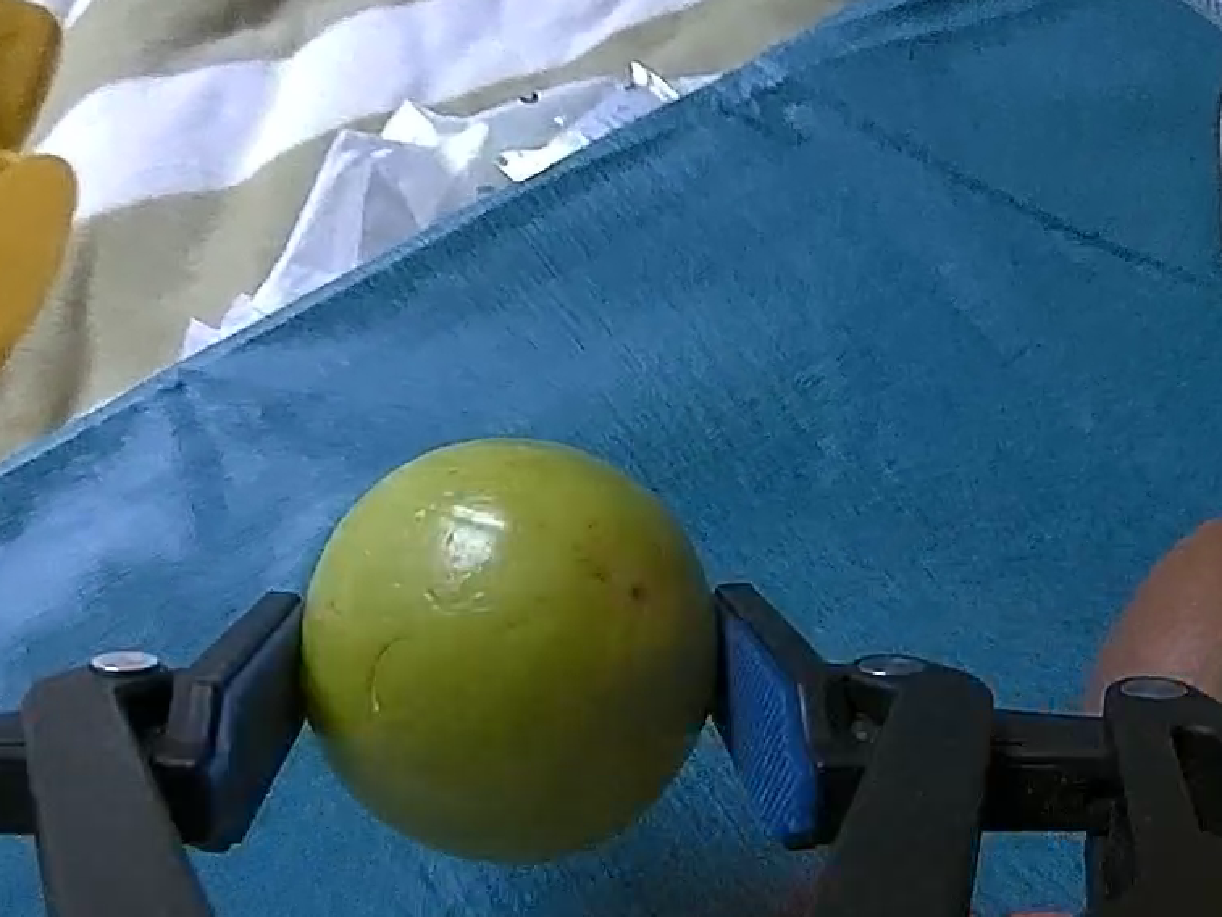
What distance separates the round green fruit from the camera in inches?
4.9 inches.
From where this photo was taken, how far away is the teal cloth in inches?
10.1 inches.
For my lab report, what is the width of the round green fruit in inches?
1.9 inches.
